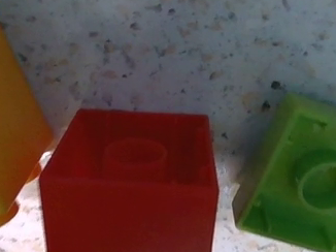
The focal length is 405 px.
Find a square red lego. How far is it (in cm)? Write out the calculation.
Pixel: (127, 224)
Edges: (43, 218), (213, 227)
Span in pixels = sqrt((213 - 43)**2 + (227 - 218)**2) = 170 px
Physical span ~ 3.1 cm
Distance = focal length * physical span / span in pixels = 405 * 3.1 / 170 = 7.4 cm
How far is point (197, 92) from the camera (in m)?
0.09
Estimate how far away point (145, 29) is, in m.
0.09
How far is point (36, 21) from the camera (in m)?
0.09
